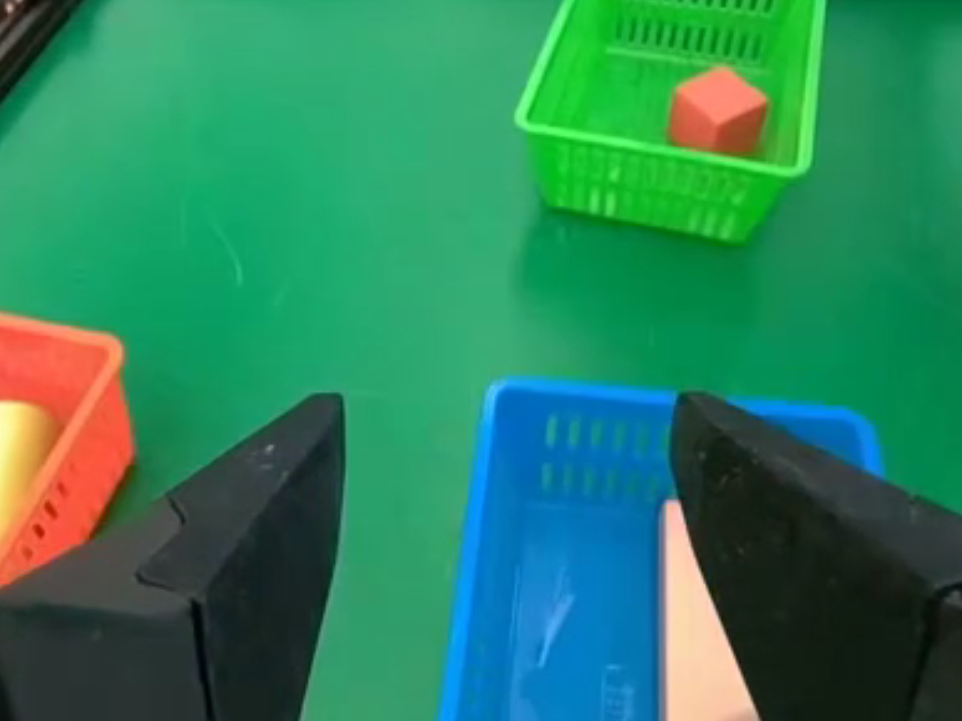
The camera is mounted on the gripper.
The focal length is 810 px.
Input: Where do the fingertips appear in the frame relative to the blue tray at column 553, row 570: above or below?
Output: above
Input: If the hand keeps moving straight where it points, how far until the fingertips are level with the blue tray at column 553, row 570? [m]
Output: 0.124
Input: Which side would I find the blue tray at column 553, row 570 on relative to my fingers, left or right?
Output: right
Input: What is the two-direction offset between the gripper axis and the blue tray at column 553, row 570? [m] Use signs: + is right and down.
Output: [0.029, 0.119]
